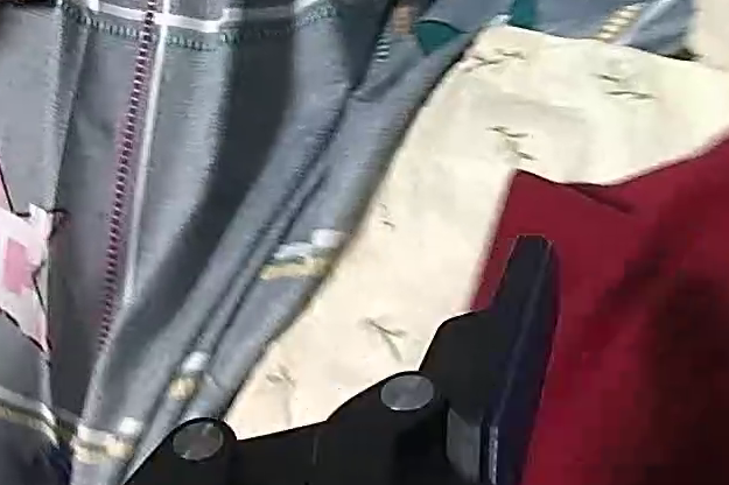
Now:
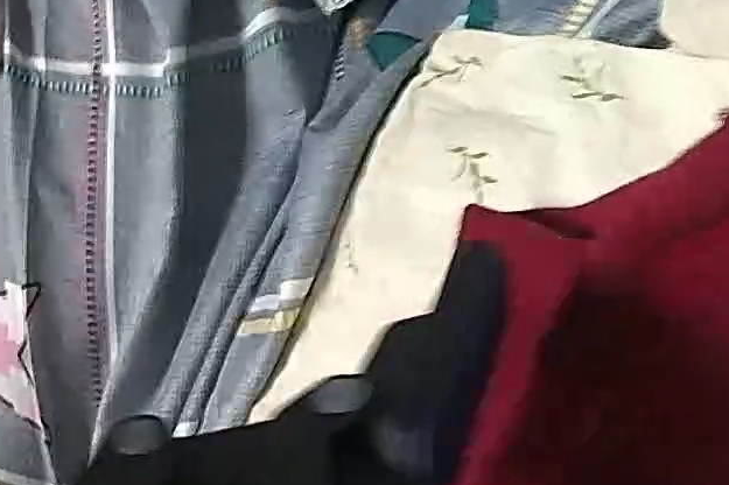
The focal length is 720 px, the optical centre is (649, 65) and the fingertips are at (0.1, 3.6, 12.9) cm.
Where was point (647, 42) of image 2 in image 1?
[677, 54]
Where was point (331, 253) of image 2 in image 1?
[366, 211]
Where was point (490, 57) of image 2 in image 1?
[532, 53]
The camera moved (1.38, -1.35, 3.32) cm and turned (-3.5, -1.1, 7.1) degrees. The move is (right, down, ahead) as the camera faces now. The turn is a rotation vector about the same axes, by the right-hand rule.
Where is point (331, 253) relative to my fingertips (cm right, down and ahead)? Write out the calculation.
In image 1: (366, 211)
Lens distortion: too large to triangulate
Depth by eye ≈ 19.7 cm
Right of the camera ≈ -9.6 cm
Down from the camera ≈ 5.7 cm
From the fingertips = (right, down, depth) - fingertips = (-9.6, 5.7, 19.7) - (0.1, 3.6, 12.9) = (-9.7, 2.1, 6.8) cm
Would closing now pinch that exact spot? no
